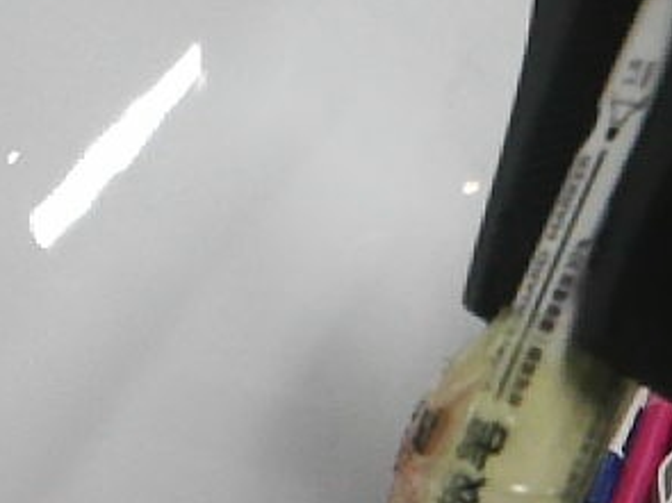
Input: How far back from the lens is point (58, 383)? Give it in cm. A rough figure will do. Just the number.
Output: 22
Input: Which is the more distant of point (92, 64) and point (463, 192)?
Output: point (463, 192)
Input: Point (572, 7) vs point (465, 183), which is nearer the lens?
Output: point (572, 7)
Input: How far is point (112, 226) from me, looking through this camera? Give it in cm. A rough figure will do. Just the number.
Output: 24
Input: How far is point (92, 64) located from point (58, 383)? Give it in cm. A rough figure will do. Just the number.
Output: 7
